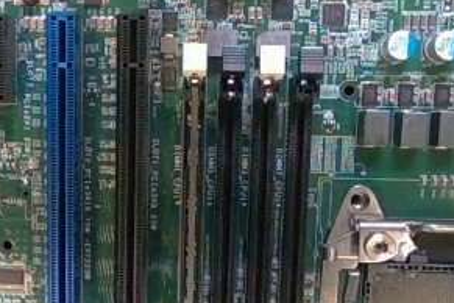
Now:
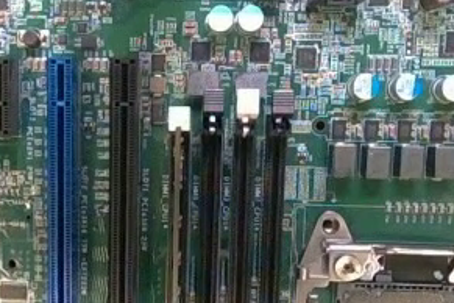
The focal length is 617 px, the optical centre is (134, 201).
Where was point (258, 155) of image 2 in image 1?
[280, 123]
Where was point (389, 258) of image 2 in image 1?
[424, 236]
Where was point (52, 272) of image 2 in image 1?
[52, 254]
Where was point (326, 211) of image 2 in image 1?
[355, 185]
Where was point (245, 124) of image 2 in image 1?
[268, 86]
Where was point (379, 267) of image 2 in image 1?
[413, 247]
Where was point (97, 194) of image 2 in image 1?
[102, 167]
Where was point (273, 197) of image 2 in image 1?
[297, 169]
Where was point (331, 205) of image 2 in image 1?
[361, 178]
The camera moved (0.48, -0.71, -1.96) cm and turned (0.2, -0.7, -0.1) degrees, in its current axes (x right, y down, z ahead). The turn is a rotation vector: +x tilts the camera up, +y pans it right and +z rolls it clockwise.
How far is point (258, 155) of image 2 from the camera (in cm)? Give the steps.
Match in image 1: (280, 123)
Lens distortion: small
Without the rotation = (280, 123) rotated by (-0.2, 0.7, 0.1) degrees = (288, 125)
Parallax in x = 288 - 258 = 30 px
Pixels from centre = 288 - 134 = 154 px
Depth = (focal length * move right - pixels from centre * move ahead) / parallax = (617 * 0.48 - 154 * (-1.96)) / 30 = (296.16 - (-301.84)) / 30 = 598 / 30 = 19.9 cm
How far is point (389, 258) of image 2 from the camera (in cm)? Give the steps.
Match in image 1: (424, 236)
Lens distortion: small
Without the rotation = (424, 236) rotated by (-0.2, 0.7, 0.1) degrees = (433, 239)
Parallax in x = 433 - 389 = 44 px
Pixels from centre = 433 - 134 = 299 px
Depth = (focal length * move right - pixels from centre * move ahead) / parallax = (617 * 0.48 - 299 * (-1.96)) / 44 = (296.16 - (-586.04)) / 44 = 882.2 / 44 = 20.1 cm
